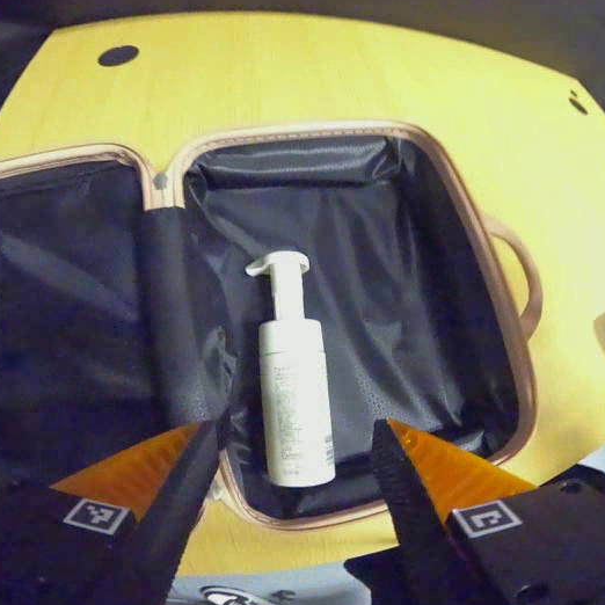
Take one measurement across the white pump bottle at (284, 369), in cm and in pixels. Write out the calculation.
Real size ≈ 4.5 cm
Edge pixels: (260, 372), (327, 365)
Size in the image = sqrt((327 - 260)^2 + (372 - 365)^2) = 67 px
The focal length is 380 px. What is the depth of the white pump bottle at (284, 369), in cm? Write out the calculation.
Depth = focal length * real size / size in the image = 380 * 4.5 / 67 = 25.5 cm
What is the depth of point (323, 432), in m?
0.227
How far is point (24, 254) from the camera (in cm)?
22.6
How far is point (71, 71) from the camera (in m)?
0.371
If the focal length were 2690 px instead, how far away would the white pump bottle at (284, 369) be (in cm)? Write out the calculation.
Depth = focal length * real size / size in the image = 2690 * 4.5 / 67 = 180.7 cm
